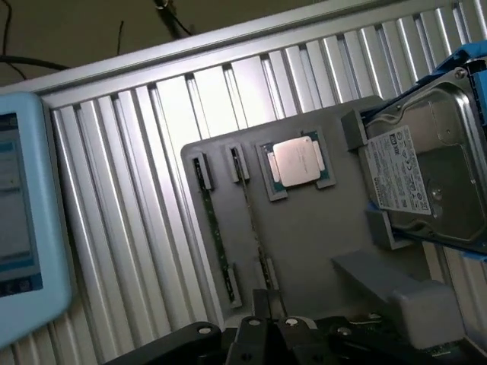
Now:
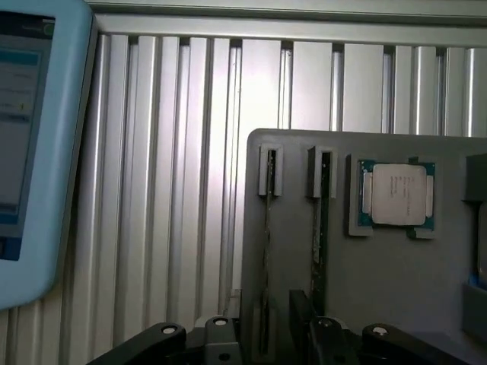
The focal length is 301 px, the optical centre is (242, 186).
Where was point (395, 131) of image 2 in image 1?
[286, 115]
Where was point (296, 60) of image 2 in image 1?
[199, 86]
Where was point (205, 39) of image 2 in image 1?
[128, 91]
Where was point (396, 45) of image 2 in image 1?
[268, 52]
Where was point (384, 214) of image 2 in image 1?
[290, 178]
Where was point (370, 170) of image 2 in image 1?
[271, 150]
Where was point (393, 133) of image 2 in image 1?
[285, 117]
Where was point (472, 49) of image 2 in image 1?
[324, 39]
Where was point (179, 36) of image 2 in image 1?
[110, 95]
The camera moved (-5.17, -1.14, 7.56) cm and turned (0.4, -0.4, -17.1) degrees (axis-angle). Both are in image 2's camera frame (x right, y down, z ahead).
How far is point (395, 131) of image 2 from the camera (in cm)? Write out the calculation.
Match in image 1: (286, 115)
Lens distortion: small
With the camera's turn undone = (286, 115) rotated by (-0.4, 0.4, 17.1) degrees = (307, 133)
Shift in x = 307 - 395 = -88 px
Pixels from centre = 307 - 242 = 65 px
Depth = (focal length × move right - pixels from centre × move ahead) / shift = (301 × (-5.17) - 65 × 7.56) / (-88) = (-1556.17 - 491.4) / (-88) = -2047.57 / (-88) = 23.3 cm
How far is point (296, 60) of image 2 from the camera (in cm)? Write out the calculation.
Match in image 1: (199, 86)
Lens distortion: small
With the camera's turn undone = (199, 86) rotated by (-0.4, 0.4, 17.1) degrees = (232, 80)
Shift in x = 232 - 296 = -64 px
Pixels from centre = 232 - 242 = -10 px
Depth = (focal length × move right - pixels from centre × move ahead) / shift = (301 × (-5.17) - (-10) × 7.56) / (-64) = (-1556.17 - (-75.6)) / (-64) = -1480.57 / (-64) = 23.1 cm
